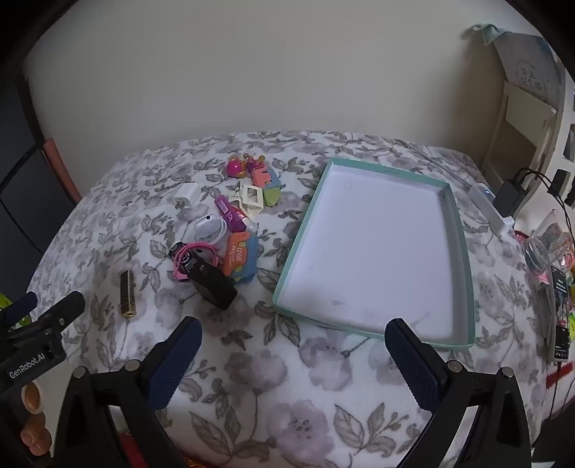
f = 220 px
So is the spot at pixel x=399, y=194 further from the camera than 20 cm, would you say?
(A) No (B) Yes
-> B
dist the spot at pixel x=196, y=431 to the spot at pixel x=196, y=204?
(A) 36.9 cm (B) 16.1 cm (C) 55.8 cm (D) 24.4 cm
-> A
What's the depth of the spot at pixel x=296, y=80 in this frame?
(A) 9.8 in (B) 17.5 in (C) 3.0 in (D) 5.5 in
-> B
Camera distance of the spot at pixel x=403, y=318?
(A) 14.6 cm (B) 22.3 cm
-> B
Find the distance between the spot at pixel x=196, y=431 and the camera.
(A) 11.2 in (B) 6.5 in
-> B
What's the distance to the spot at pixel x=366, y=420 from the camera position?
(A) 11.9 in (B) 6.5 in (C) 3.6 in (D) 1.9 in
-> B
